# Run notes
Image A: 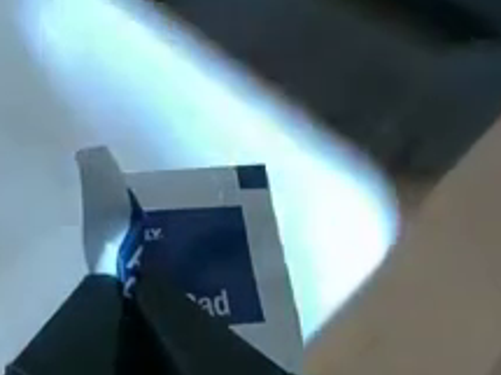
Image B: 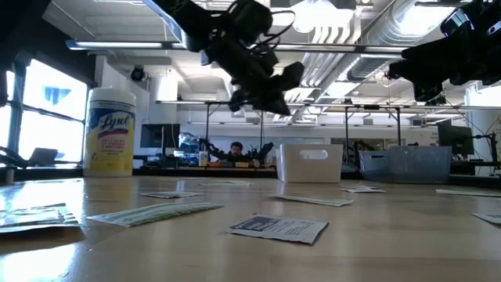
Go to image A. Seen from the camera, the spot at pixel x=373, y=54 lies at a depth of 33.1 centimeters.
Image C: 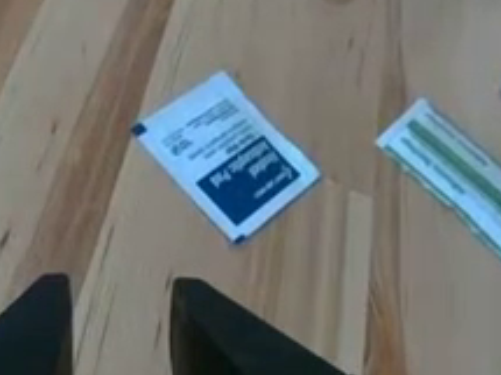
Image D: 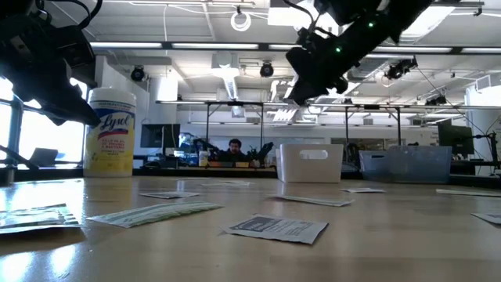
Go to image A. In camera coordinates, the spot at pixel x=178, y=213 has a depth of 11.3 centimeters.
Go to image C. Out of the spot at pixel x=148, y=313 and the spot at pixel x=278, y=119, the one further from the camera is the spot at pixel x=278, y=119.
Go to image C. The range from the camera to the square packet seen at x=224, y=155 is 25.7 centimeters.
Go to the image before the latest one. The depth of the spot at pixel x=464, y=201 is 30.1 centimeters.
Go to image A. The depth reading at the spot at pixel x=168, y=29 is 25.8 centimeters.
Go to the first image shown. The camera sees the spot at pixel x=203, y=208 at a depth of 11.5 centimeters.
